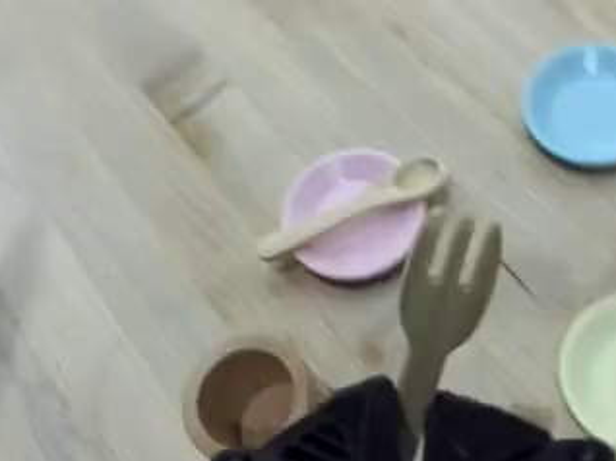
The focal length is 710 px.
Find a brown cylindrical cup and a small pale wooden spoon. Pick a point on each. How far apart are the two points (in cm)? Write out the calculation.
Brown cylindrical cup: pixel (256, 388), depth ~ 34.2 cm
Small pale wooden spoon: pixel (417, 183), depth ~ 38.3 cm
Difference across the image ~ 13.3 cm
Depth difference = 38.3 - 34.2 = 4.1 cm
Straight-line distance = sqrt(difference across the image**2 + depth difference**2) = sqrt(13.3**2 + 4.1**2) = 13.9 cm
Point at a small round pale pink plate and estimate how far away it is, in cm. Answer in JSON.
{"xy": [361, 250], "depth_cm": 38.0}
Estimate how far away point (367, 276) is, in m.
0.369
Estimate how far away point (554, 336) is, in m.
0.357
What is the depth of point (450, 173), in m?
0.396
